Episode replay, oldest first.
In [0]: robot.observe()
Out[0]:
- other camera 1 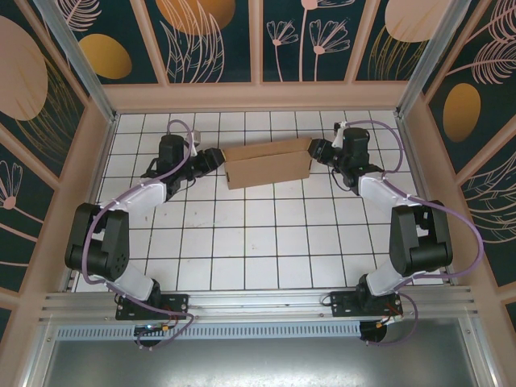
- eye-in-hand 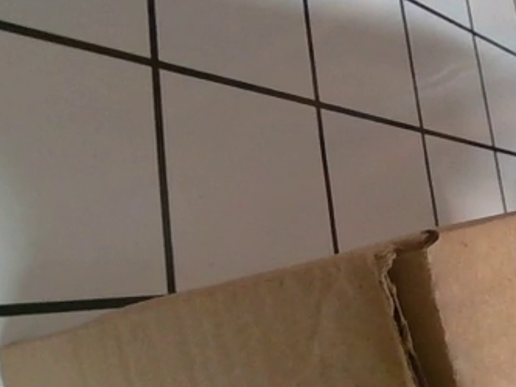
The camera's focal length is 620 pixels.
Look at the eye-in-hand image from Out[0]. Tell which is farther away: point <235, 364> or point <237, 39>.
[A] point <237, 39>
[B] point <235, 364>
[A] point <237, 39>
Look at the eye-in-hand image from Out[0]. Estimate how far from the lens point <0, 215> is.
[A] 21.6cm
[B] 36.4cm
[A] 21.6cm
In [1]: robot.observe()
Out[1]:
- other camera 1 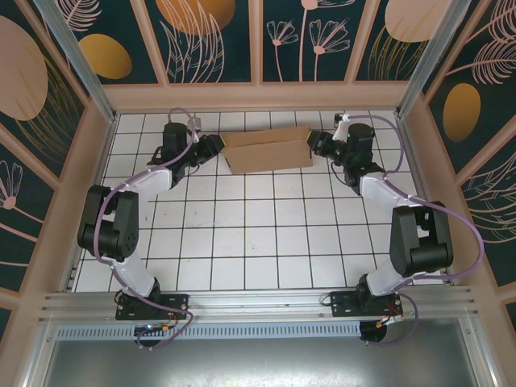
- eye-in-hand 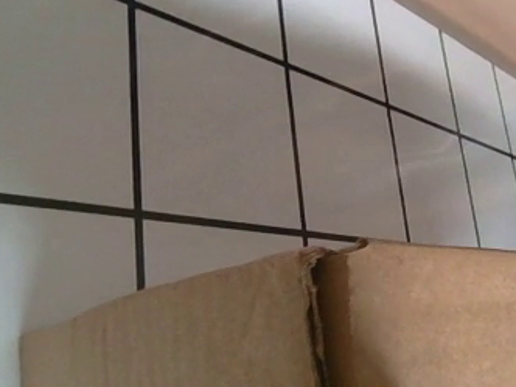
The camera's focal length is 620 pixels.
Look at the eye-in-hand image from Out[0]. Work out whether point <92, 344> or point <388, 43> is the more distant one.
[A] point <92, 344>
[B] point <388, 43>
[B] point <388, 43>
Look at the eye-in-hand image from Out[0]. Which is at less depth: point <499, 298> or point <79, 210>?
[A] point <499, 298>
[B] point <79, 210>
[A] point <499, 298>
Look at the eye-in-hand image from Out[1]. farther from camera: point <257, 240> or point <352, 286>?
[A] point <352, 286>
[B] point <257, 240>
[B] point <257, 240>
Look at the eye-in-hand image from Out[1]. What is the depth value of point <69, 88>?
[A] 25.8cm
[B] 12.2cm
[A] 25.8cm
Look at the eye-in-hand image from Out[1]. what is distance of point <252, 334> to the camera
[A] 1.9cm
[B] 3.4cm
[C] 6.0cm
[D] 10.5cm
[D] 10.5cm
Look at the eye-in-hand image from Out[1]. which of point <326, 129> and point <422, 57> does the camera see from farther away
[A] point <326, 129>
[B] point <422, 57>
[B] point <422, 57>
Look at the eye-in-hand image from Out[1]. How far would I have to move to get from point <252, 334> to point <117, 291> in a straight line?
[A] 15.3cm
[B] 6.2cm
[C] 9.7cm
[A] 15.3cm
